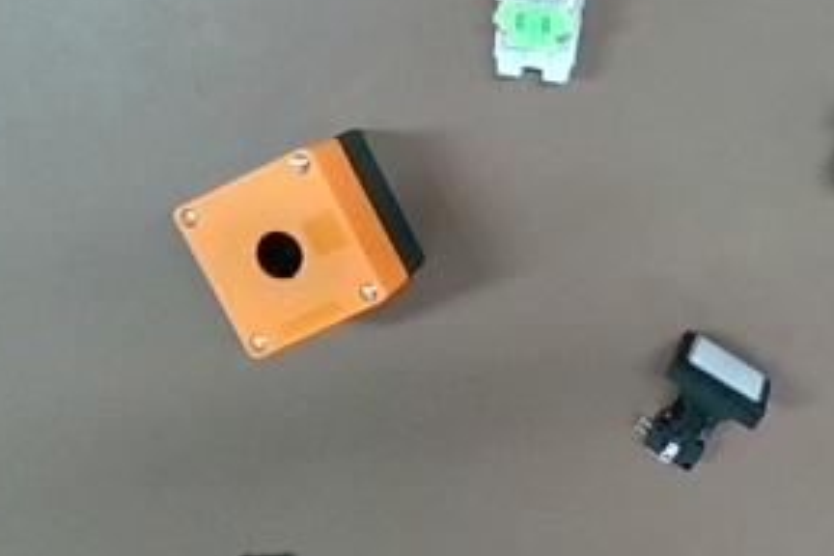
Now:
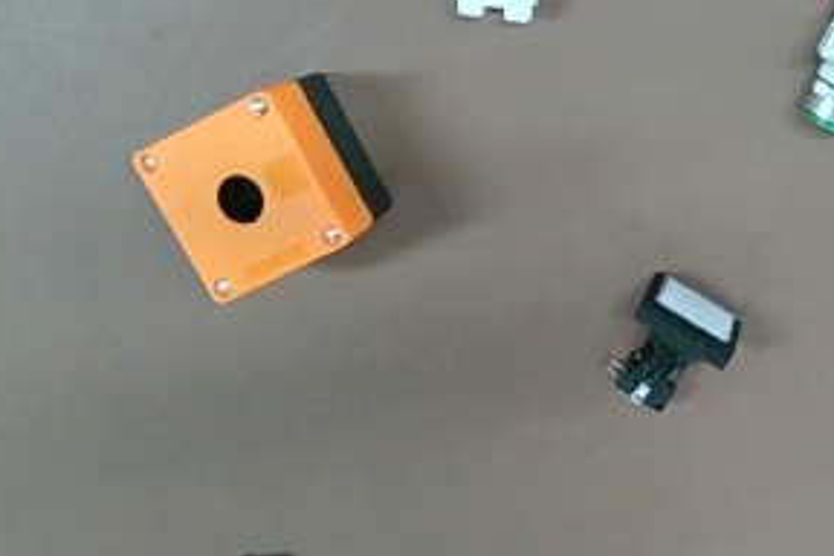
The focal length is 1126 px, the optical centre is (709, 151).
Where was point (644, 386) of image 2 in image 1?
[673, 445]
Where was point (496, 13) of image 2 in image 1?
[534, 73]
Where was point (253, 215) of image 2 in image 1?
[291, 271]
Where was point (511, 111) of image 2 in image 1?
[546, 169]
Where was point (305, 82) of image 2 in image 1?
[344, 139]
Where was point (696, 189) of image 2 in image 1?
[728, 249]
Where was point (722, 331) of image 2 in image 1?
[752, 391]
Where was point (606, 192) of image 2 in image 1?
[639, 251]
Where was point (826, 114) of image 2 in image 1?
out of view
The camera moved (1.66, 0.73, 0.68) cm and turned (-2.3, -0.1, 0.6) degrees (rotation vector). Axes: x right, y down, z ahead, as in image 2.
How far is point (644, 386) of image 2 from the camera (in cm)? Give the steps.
Same point in image 1: (673, 445)
Lens distortion: small
With the camera's turn undone = (673, 445) rotated by (2.3, 0.1, -0.6) degrees = (678, 398)
Parallax in x = 678 - 644 = 34 px
Pixels from centre = 678 - 709 = -31 px
Depth = (focal length * move right - pixels from centre * move ahead) / parallax = (1126 * 1.66 - (-31) * 0.68) / 34 = (1869.16 - (-21.08)) / 34 = 1890.24 / 34 = 55.6 cm
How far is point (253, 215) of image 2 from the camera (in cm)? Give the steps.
Same point in image 1: (291, 271)
Lens distortion: small
With the camera's turn undone = (291, 271) rotated by (2.3, 0.1, -0.6) degrees = (296, 230)
Parallax in x = 296 - 253 = 43 px
Pixels from centre = 296 - 709 = -413 px
Depth = (focal length * move right - pixels from centre * move ahead) / parallax = (1126 * 1.66 - (-413) * 0.68) / 43 = (1869.16 - (-280.84)) / 43 = 2150 / 43 = 50.0 cm
